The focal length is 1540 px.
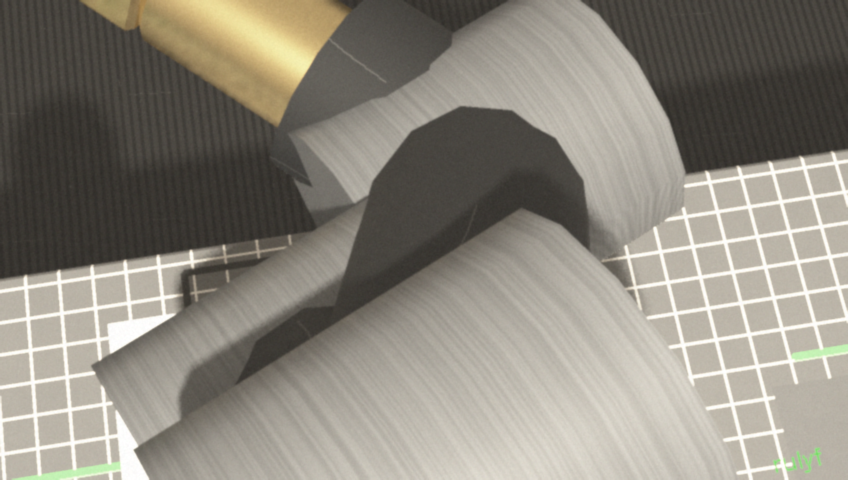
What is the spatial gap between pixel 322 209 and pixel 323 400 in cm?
24.4

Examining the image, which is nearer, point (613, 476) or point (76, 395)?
point (613, 476)

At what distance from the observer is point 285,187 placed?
177.0cm

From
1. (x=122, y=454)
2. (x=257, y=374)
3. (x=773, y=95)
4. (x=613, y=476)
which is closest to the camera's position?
(x=613, y=476)

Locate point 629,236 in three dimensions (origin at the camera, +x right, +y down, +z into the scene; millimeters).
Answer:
(77, -1, 573)

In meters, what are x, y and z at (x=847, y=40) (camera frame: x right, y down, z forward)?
(0.508, -0.239, 1.842)

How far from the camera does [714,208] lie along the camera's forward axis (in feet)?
2.42

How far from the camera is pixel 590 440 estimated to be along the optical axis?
341 millimetres

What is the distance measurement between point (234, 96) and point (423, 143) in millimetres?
106

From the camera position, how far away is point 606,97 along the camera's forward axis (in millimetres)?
544

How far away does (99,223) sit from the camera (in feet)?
5.75

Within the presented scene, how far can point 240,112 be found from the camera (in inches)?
71.13

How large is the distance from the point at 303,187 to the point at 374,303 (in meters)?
0.23

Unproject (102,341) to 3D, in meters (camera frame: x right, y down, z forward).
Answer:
(-0.149, 0.047, 0.712)

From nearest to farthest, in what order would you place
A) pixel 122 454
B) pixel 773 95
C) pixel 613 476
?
pixel 613 476, pixel 122 454, pixel 773 95

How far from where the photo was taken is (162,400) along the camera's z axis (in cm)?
46.1

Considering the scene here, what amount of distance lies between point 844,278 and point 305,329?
0.36m

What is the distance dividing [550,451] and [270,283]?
16.7 centimetres

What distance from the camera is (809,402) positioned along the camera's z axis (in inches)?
27.56

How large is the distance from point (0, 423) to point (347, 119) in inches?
10.06

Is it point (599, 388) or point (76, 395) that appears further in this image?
point (76, 395)

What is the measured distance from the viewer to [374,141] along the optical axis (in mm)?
537
